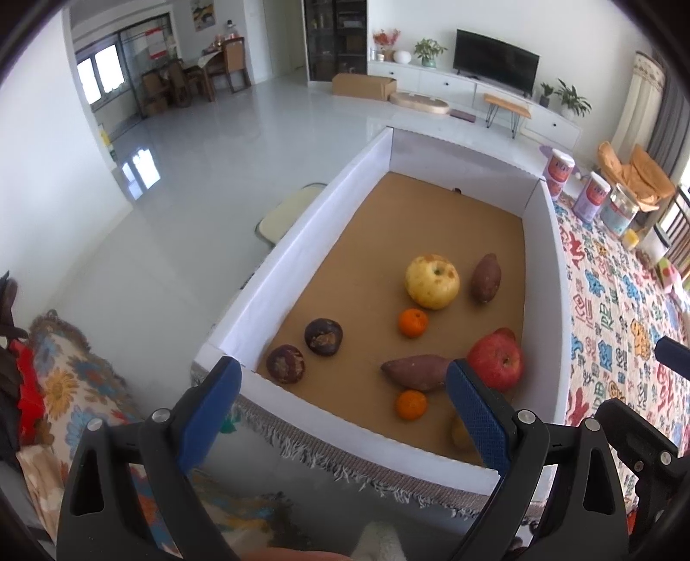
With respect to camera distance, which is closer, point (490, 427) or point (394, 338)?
point (490, 427)

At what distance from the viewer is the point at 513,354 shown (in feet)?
0.747

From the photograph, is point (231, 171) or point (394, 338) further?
point (231, 171)

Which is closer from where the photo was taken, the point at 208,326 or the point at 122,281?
the point at 208,326

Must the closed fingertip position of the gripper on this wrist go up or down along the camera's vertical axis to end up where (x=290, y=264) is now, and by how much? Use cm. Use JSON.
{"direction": "up", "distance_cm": 5.7}

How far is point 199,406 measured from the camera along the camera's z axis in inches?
2.72

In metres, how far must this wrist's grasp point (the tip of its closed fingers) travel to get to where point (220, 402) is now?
0.065

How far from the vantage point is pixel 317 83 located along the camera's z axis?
2.590 metres

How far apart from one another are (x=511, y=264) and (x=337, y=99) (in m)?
2.710

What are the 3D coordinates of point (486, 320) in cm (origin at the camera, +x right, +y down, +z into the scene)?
(18.7, 4.5, 30.6)

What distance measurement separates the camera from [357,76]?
2100 mm

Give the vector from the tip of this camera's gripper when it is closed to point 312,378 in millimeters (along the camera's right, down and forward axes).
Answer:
(-31, 66, 144)

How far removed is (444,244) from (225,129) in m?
2.457

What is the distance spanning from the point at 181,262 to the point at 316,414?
1213 mm

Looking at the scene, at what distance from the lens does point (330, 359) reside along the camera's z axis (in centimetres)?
28.7

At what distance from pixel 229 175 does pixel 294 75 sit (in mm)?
3078

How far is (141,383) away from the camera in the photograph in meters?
0.765

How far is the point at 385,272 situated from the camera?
351mm

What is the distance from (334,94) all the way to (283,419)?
10.235 feet

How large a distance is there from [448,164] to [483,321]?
29.1cm

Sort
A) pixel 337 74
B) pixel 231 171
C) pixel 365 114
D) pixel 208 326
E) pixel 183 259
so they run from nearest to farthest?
pixel 208 326 → pixel 183 259 → pixel 231 171 → pixel 365 114 → pixel 337 74

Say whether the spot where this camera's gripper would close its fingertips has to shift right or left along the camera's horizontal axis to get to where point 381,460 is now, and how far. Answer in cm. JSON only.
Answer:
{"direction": "right", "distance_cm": 2.7}

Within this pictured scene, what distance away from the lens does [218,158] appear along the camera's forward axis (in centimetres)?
166.3

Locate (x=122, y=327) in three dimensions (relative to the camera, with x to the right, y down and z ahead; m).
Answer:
(-0.996, 0.191, 0.895)

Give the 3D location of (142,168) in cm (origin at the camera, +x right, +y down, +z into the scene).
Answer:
(-182.0, -107.1, 175.4)

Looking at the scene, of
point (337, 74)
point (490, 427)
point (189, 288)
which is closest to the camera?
point (490, 427)

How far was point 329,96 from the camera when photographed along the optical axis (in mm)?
2347
